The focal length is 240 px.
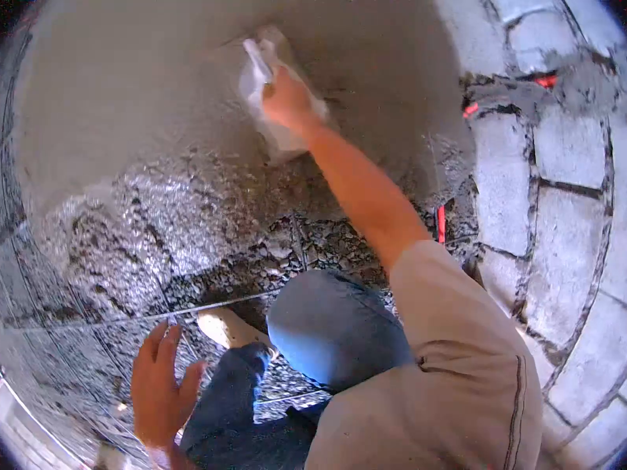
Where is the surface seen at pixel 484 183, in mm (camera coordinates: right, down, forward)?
(483, -148, 544)

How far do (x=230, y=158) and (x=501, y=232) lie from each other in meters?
0.717

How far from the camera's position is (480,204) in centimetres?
58.8

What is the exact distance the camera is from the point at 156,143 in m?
0.411

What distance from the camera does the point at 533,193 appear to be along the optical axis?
1.277 ft

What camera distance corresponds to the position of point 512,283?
0.507 metres

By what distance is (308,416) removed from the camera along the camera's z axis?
0.374 metres

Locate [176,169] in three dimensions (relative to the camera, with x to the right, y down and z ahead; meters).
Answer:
(-0.289, -0.139, 0.439)

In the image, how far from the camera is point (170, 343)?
9.06 inches

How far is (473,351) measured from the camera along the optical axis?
13.8cm

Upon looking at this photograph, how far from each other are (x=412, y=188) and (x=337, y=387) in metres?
0.502

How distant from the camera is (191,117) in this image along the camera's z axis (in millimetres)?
407

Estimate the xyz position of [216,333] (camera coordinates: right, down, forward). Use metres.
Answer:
(-0.269, 0.270, 0.587)

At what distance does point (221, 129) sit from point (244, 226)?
22.2 centimetres

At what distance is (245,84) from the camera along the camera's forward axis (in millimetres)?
402
